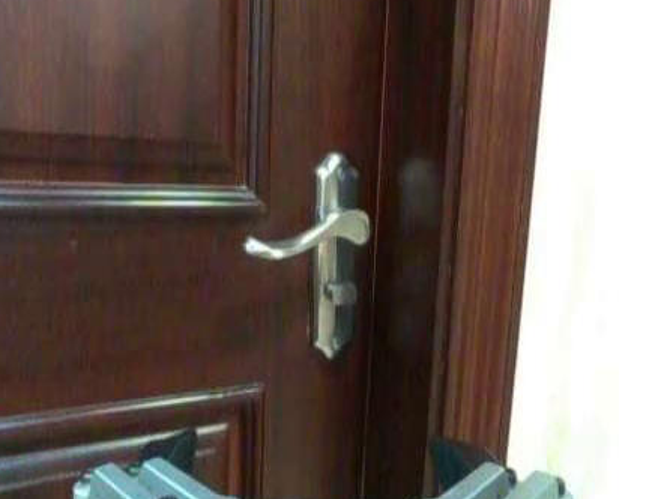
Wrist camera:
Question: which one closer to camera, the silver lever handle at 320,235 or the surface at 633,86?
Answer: The silver lever handle at 320,235

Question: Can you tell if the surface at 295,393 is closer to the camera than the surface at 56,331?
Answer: No

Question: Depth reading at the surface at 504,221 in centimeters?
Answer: 43.7 cm

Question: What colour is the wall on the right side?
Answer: The wall on the right is white or very pale cream.

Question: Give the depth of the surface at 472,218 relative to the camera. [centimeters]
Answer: 43.2 cm

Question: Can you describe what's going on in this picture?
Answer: A dark reddish-brown panelled door with a silver lever handle fills most of the view, with its frame and a bright, pale wall to the right. At the bottom edge, the two grey and black fingers of a gripper reach into view, facing the door.

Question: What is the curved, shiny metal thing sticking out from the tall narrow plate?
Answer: A door handle.

